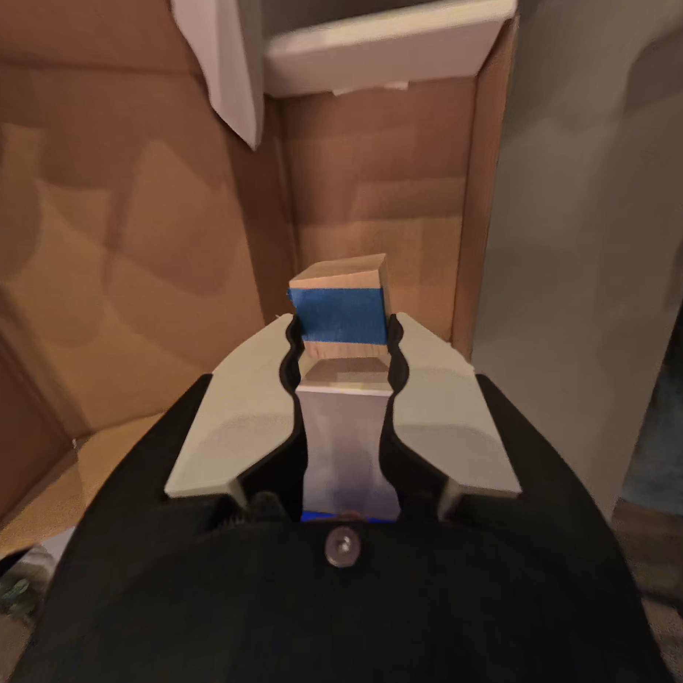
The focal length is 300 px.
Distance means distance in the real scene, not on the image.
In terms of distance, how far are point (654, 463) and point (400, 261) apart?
10.28 inches

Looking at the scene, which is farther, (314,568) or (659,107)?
(659,107)

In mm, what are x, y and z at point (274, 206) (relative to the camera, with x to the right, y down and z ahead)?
(-37, -76, 167)

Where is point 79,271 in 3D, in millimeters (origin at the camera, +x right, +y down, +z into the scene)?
(-107, -28, 122)

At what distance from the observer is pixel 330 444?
10.55 inches

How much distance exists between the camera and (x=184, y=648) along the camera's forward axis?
0.039 m

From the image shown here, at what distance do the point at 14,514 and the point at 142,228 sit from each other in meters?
0.122

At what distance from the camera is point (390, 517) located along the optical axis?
29.6 centimetres

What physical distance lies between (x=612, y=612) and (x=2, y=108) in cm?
19.9

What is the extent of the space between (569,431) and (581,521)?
204mm

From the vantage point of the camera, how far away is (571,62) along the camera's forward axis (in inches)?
5.32

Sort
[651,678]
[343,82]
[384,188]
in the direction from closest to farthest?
1. [651,678]
2. [343,82]
3. [384,188]

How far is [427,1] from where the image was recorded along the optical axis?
13.6 cm

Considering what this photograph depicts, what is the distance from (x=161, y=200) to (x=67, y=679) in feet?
0.454

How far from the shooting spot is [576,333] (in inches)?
7.31

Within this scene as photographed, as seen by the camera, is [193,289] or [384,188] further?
[384,188]

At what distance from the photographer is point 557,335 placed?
188mm

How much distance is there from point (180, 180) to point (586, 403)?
274 millimetres

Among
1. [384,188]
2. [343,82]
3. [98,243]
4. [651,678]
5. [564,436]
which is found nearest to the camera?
[651,678]

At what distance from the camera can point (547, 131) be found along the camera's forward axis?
0.483ft

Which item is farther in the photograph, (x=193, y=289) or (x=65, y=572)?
(x=193, y=289)

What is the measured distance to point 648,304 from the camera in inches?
6.71

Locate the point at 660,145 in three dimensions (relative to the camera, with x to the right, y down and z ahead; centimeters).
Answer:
(15.4, -9.5, 14.1)
